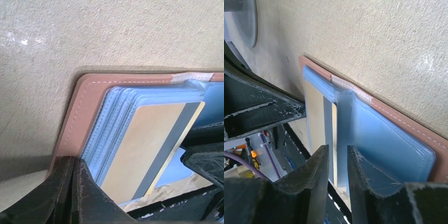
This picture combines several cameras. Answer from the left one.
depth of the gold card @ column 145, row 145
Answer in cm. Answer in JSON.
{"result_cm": 16.4}
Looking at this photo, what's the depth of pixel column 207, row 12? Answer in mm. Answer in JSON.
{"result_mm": 146}
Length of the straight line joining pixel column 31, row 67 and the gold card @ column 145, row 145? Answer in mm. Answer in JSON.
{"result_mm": 88}
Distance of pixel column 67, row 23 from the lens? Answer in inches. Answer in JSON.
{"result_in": 4.0}
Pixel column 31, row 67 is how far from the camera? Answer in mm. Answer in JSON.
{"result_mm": 102}
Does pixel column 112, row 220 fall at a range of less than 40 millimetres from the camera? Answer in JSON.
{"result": false}
